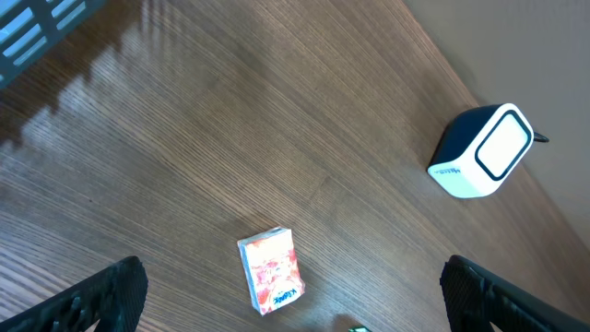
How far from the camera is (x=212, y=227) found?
0.298 meters

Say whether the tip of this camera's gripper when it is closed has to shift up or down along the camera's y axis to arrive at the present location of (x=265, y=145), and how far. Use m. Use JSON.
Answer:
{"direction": "up", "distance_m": 0.057}

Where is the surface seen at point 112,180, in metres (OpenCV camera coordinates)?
(-0.161, 0.012, 0.261)

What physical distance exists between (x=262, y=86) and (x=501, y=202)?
469 mm

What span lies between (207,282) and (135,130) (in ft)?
0.528

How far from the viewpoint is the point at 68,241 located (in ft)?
0.805

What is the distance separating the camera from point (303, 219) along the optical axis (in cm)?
34.6

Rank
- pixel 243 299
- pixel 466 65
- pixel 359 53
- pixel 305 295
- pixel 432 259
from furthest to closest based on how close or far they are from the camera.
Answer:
pixel 466 65, pixel 432 259, pixel 359 53, pixel 305 295, pixel 243 299

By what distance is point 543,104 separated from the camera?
0.454m

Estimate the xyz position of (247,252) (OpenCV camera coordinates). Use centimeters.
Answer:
(-4.6, 8.1, 28.4)

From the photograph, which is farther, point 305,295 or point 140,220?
point 305,295

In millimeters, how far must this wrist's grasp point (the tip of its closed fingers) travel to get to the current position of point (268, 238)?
205

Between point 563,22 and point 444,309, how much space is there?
409mm

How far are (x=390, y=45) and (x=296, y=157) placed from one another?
0.219 meters

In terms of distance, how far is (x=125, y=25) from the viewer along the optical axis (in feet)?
0.887

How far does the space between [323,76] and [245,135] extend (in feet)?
0.410

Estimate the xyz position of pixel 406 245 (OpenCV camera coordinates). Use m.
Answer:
(0.154, 0.110, 0.417)

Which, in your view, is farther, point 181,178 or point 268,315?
point 268,315

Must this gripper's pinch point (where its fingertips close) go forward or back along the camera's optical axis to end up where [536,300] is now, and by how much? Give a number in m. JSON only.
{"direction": "back", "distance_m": 0.030}

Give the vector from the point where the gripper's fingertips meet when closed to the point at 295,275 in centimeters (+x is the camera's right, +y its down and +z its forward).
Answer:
(0.0, 7.7, 21.1)

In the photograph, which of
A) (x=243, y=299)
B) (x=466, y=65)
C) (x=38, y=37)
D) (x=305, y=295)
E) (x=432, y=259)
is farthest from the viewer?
(x=466, y=65)

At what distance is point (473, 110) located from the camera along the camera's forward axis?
0.424 m

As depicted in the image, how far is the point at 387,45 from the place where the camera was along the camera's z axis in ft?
1.363

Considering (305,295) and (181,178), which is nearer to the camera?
(181,178)

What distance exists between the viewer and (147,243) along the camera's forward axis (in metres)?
0.272

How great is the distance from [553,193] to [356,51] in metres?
0.524

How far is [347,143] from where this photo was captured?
37.7 centimetres
